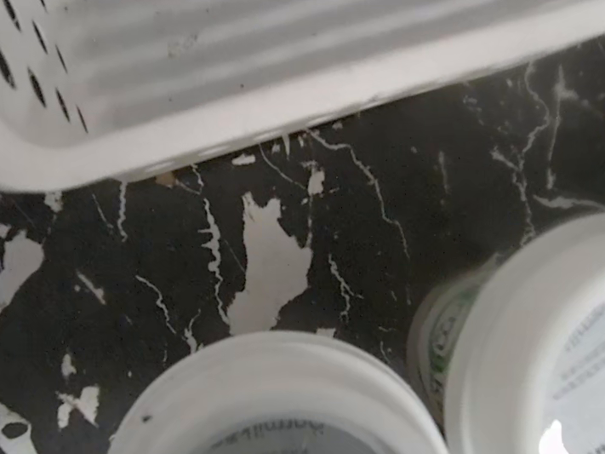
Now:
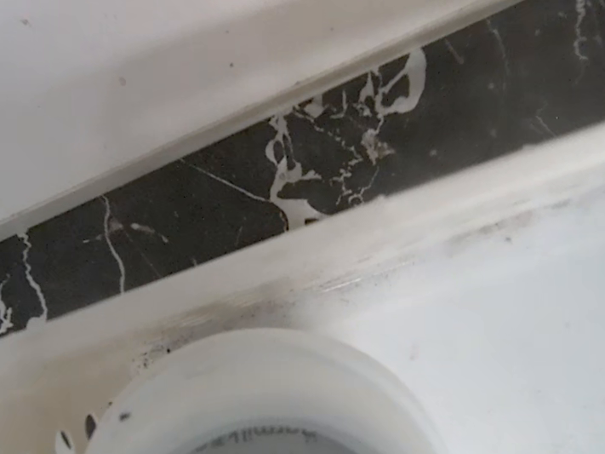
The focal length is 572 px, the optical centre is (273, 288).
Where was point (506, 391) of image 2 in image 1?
out of view
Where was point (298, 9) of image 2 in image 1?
out of view
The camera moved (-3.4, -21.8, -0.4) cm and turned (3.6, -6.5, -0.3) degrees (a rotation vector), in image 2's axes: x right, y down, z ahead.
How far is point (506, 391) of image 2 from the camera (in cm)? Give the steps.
In image 1: out of view, so can't triangulate
Depth by eye ≈ 16.2 cm
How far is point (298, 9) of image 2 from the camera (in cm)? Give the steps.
In image 1: out of view, so can't triangulate
Depth by eye ≈ 14.9 cm
